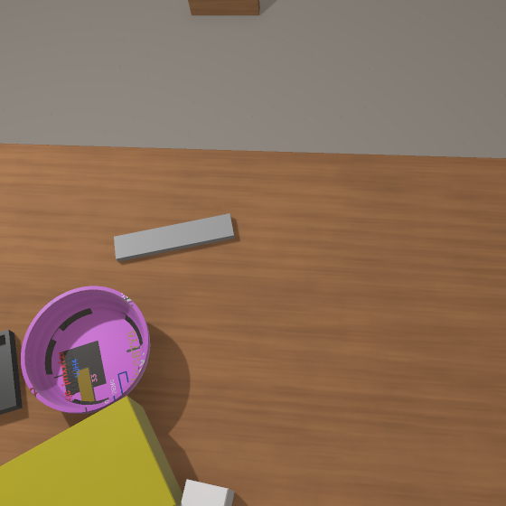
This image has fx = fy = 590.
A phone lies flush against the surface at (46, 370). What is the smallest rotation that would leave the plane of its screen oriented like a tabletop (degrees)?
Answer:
54
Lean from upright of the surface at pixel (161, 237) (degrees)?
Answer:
90
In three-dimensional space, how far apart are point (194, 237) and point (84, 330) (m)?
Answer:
0.133
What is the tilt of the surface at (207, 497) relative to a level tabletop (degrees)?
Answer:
0
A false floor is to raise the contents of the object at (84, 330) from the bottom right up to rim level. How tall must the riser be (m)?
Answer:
0.029
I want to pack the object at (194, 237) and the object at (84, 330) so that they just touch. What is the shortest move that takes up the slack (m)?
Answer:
0.045
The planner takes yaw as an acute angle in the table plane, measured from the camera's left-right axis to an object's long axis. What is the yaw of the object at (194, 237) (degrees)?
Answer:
10
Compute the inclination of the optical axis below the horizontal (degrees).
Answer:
65
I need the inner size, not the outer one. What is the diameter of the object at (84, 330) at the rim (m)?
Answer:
0.102
